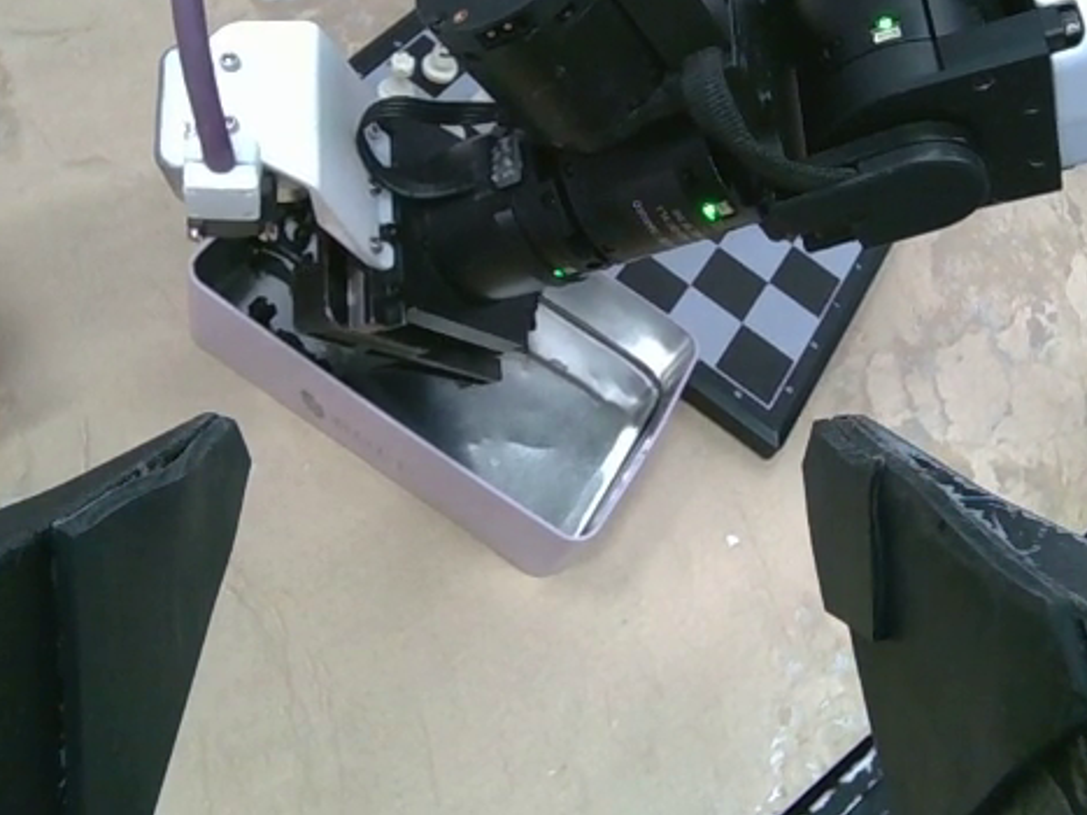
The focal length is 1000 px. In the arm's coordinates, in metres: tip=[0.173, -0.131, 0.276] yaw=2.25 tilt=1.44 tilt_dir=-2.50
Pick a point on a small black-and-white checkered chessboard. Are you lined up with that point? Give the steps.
Small black-and-white checkered chessboard: at (762, 299)
Spot straight below the gripper: (345, 744)
Error right in the picture ≈ 0.177 m
Error up in the picture ≈ 0.211 m
Picture right, in the arm's axes = (cos(yaw), sin(yaw)) = (cos(2.25), sin(2.25)) = (-0.628, 0.778)
Picture up, in the arm's axes = (-sin(yaw), cos(yaw)) = (-0.778, -0.628)
Move = error right · picture right + error up · picture up = 0.177 · (-0.628, 0.778) + 0.211 · (-0.778, -0.628) = (-0.275, 0.005) m
Target = tip + move = (0.173, -0.131) + (-0.275, 0.005) = (-0.102, -0.126) m
Distance to move = √((-0.275)² + 0.005²) = 0.275 m
Lined up (within 0.02 m)? 0.275 ≥ 0.02, so no
